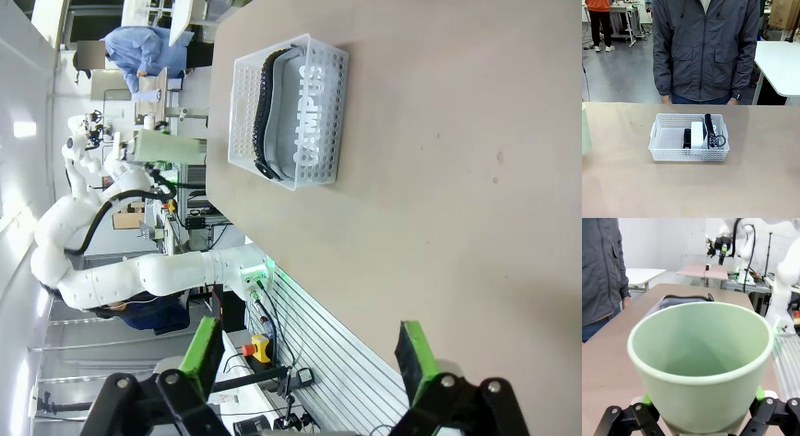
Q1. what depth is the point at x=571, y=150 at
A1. 0.6 ft

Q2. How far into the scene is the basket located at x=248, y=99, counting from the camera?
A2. 2.2 ft

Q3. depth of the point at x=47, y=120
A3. 12.1 ft

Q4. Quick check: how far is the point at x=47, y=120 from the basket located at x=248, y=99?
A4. 15.2 ft

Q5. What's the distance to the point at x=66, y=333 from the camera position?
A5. 10.4 ft

